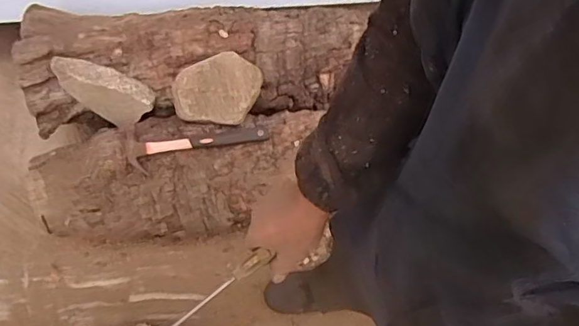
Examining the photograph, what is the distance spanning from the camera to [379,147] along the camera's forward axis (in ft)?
1.512

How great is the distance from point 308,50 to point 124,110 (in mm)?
478

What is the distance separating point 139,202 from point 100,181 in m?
0.100

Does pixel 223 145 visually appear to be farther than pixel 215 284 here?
No

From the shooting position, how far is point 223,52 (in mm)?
1190

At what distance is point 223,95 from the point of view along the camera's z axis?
44.86 inches

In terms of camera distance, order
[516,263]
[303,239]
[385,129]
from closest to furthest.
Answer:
[516,263]
[385,129]
[303,239]

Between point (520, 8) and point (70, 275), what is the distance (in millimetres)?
1306

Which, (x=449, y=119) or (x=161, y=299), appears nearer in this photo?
(x=449, y=119)

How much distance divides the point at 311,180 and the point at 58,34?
0.979m

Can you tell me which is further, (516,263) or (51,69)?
(51,69)

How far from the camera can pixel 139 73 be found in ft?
3.932

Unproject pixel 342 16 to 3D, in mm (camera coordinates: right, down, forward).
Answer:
(139, -382, 1275)

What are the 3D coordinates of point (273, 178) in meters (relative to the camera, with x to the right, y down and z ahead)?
(-0.037, 0.036, 1.138)

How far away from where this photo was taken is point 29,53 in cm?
116.5

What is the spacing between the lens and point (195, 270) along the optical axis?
131.1 cm

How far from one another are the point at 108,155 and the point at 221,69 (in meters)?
0.328

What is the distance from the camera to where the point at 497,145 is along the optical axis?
10.36 inches

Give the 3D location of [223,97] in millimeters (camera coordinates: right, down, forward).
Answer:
(-153, -153, 1139)

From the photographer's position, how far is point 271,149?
3.787 feet

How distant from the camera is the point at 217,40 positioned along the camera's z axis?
3.934 feet

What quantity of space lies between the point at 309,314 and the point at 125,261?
51.2cm

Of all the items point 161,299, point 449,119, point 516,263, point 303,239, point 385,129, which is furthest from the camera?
point 161,299
